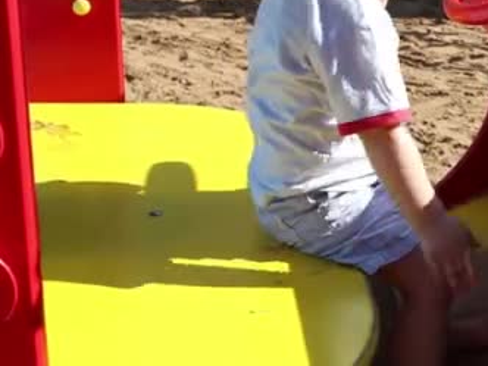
1. Tell me how far into the scene the boy's white t-shirt sits, measured from the camera.
A: 6.29 m
B: 3.05 m
C: 1.48 m
B
2. Next, the distance between the light blue shorts at (341, 232) and the boy's white t-shirt at (318, 83).
A: 0.13 m
B: 0.05 m
C: 0.22 m
D: 0.08 m
C
